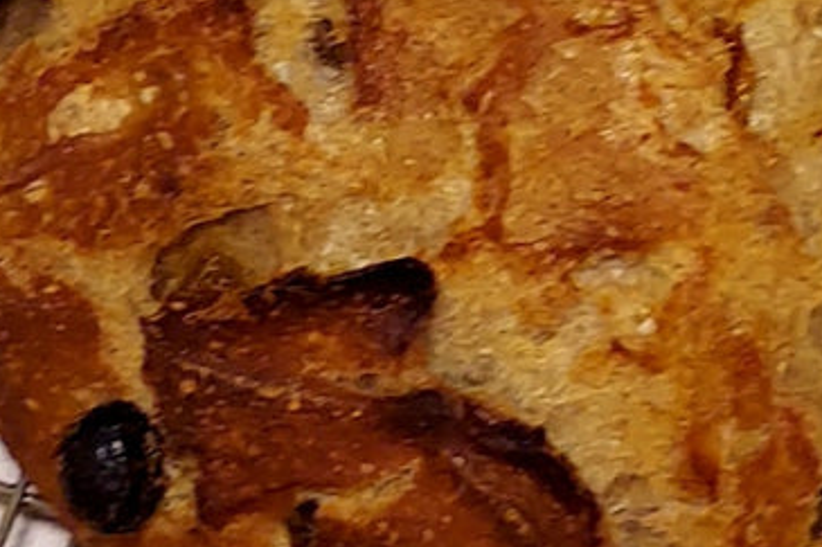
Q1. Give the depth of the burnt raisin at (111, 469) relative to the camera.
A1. Somewhere near 38.2 cm.

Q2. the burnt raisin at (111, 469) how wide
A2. Around 1.3 cm across.

